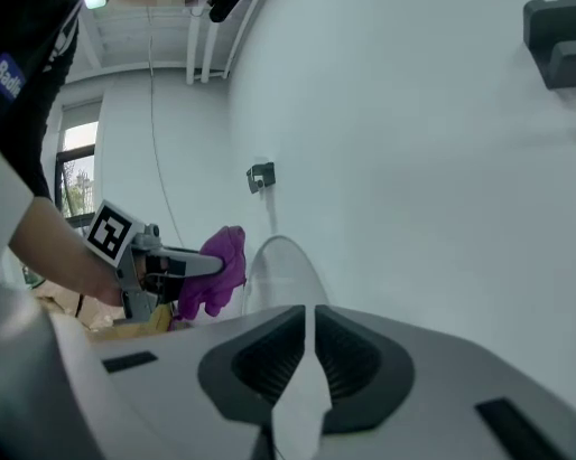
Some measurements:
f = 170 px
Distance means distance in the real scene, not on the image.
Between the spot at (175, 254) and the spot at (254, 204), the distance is 99.4 centimetres.
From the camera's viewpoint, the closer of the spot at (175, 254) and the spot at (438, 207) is the spot at (175, 254).
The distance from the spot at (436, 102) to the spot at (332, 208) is 38.9 centimetres.
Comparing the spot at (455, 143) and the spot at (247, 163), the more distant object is the spot at (247, 163).
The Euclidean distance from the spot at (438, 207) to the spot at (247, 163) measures 125.1 centimetres.
